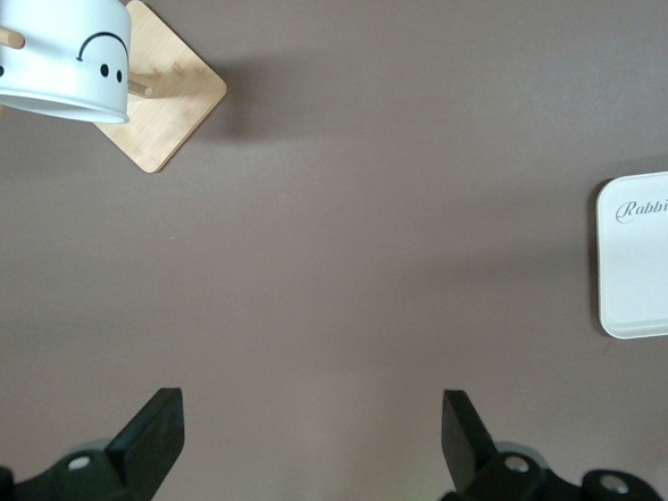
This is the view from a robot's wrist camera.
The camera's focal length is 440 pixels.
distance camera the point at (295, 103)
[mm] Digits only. 573
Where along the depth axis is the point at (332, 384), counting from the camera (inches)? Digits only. 25.2
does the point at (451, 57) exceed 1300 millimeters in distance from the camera no
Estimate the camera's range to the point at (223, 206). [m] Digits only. 0.604
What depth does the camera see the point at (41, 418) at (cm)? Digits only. 68.1
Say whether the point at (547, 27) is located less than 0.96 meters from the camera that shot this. yes
